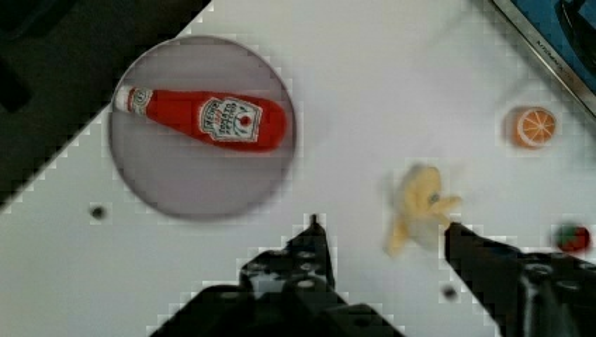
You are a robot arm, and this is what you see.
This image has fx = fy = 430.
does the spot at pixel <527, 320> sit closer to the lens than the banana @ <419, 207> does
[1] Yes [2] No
1
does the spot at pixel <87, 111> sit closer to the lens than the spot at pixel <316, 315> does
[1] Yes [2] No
2
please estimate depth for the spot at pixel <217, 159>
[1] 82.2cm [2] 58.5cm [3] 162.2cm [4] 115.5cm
2
